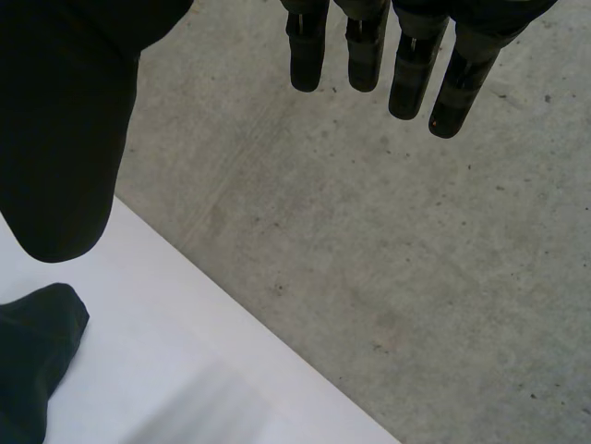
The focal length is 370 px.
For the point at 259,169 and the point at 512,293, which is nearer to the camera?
the point at 512,293

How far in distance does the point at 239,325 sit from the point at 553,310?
0.509 meters

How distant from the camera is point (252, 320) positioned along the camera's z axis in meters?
0.677

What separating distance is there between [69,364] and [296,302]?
1.282ft

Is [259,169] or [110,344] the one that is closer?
[110,344]

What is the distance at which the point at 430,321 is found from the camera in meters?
0.615

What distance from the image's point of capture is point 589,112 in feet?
1.793

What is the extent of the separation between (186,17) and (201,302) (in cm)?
55.0

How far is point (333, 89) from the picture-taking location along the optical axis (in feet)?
2.118

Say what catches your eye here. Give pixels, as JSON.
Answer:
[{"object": "garment", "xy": [32, 351]}]

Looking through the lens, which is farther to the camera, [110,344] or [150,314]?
[150,314]

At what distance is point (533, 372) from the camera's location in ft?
1.891

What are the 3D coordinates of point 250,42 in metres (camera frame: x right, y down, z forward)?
(-0.078, -0.333, 0.682)

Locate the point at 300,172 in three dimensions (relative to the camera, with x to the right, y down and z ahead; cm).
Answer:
(1.5, -8.5, 66.6)

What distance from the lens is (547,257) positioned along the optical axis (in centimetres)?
56.6

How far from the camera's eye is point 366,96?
63.1 cm

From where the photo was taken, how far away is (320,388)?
618 mm

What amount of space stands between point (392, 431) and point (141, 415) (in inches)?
18.28
